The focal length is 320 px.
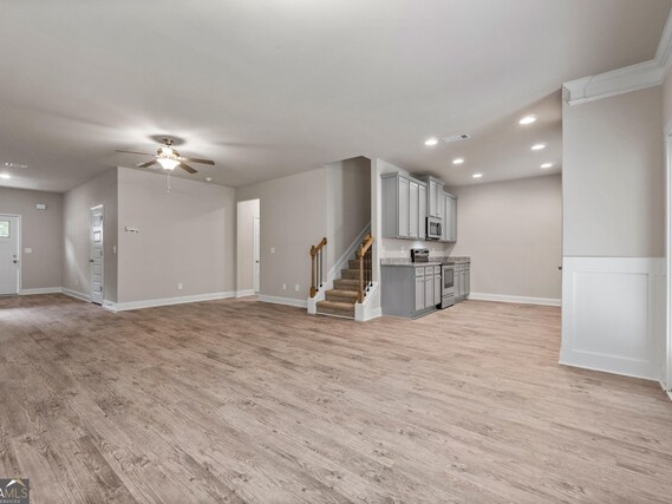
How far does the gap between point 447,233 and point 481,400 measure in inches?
219

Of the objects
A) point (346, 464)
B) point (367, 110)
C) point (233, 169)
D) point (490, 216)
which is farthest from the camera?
point (490, 216)

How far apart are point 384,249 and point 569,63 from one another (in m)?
3.70

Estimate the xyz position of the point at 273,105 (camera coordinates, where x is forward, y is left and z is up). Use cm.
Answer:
(366, 72, 169)

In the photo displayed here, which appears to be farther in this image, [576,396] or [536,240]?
[536,240]

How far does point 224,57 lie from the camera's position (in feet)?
8.99

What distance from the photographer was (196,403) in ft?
7.96

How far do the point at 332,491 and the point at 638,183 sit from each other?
3.57 meters

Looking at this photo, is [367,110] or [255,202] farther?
[255,202]

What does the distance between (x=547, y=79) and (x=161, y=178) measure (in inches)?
272

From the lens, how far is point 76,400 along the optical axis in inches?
96.5

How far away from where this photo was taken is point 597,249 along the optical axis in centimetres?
310

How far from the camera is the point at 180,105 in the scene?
143 inches

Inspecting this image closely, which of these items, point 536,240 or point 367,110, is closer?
point 367,110

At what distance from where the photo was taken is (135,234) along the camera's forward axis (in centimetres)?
644

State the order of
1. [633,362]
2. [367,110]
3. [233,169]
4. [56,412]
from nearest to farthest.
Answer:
1. [56,412]
2. [633,362]
3. [367,110]
4. [233,169]

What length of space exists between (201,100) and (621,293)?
4.68 metres

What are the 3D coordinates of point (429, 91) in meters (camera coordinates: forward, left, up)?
(3.35, -0.98, 1.68)

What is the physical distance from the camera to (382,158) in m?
5.83

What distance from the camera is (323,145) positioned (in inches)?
200

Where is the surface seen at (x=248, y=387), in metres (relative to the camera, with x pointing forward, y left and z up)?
(2.72, 0.75, -1.16)

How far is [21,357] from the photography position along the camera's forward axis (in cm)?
349

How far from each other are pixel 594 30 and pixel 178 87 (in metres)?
3.65
